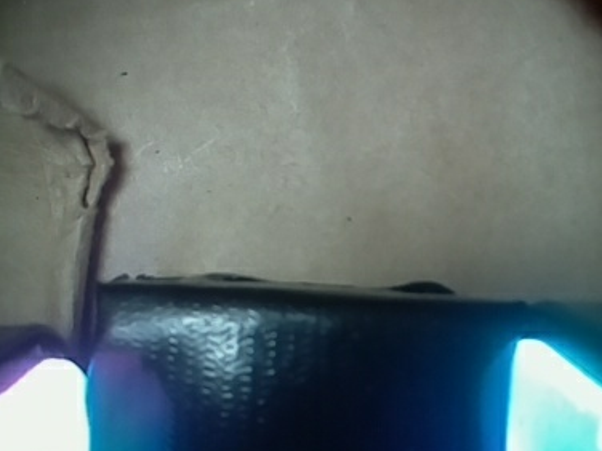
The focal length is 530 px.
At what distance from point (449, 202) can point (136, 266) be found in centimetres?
4.7

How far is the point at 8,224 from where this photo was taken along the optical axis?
0.080 metres

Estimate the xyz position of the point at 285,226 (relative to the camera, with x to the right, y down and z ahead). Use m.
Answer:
(-0.002, 0.000, 0.079)

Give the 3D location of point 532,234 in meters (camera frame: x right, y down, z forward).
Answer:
(0.033, 0.001, 0.076)

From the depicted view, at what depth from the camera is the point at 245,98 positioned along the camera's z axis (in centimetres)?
8.0

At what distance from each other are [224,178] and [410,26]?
0.120 feet

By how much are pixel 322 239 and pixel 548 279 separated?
1.25 inches

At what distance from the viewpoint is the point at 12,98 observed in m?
0.080

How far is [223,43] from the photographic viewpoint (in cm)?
8.1

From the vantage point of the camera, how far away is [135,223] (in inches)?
3.15

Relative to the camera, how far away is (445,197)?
0.077 meters

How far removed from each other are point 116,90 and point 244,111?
2.1 cm

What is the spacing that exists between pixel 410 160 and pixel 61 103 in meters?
0.055

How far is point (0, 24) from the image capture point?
0.269ft

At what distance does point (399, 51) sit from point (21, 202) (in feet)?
0.207

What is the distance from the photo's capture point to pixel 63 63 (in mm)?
82

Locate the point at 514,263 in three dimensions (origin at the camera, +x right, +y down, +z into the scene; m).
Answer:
(0.030, 0.005, 0.076)

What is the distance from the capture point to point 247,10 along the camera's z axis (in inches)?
3.16
